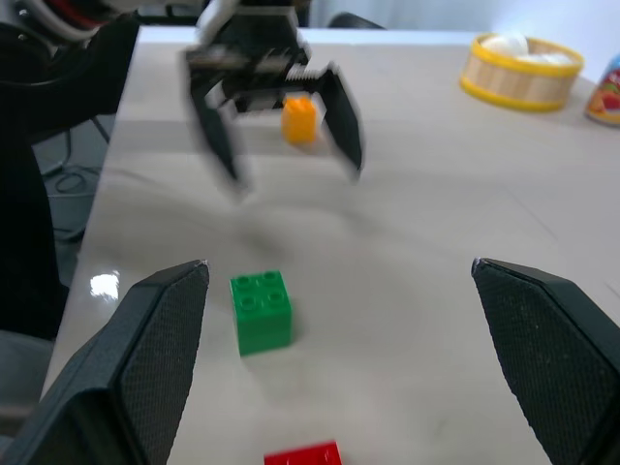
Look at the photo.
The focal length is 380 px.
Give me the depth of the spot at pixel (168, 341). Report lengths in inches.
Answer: 2.9
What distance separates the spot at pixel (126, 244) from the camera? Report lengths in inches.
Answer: 11.1
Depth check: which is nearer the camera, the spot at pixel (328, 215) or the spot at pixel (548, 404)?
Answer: spot at pixel (548, 404)
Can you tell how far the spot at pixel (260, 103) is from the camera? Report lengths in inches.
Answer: 11.2
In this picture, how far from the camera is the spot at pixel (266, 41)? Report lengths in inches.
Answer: 9.3
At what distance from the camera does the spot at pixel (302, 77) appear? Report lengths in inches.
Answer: 10.6
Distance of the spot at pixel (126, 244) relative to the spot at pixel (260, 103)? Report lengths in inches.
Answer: 5.7
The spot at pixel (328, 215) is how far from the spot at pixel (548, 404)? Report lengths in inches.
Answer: 10.0
